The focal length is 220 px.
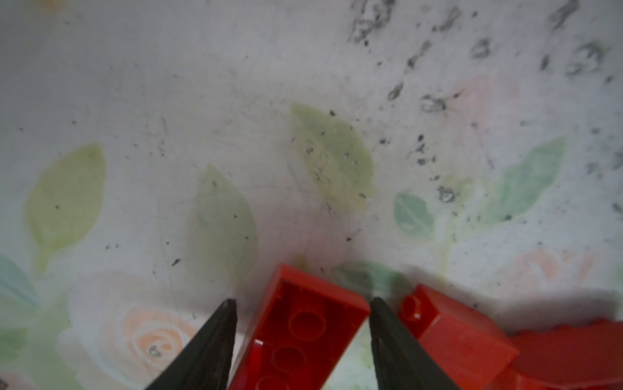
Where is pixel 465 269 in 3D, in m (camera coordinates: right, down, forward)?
(0.066, 0.031, 0.089)

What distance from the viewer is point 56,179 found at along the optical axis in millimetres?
83

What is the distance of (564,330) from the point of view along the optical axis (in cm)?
9.3

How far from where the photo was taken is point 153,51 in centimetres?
7.0

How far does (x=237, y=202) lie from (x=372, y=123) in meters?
0.056

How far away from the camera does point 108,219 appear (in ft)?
0.286

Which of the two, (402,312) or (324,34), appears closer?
(324,34)

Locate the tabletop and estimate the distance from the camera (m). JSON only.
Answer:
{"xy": [168, 100], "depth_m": 0.074}

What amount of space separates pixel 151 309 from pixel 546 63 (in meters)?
0.173

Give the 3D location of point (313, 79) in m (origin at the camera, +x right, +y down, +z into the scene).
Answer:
(0.003, -0.033, 0.071)

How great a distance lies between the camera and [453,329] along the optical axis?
7.9cm

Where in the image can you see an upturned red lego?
(303, 327)

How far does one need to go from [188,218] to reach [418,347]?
9.0 cm

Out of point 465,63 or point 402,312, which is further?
point 402,312

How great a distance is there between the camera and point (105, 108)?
0.075 metres

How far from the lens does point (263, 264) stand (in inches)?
3.57

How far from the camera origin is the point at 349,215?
8.4 cm

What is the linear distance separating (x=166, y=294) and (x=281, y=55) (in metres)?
0.103
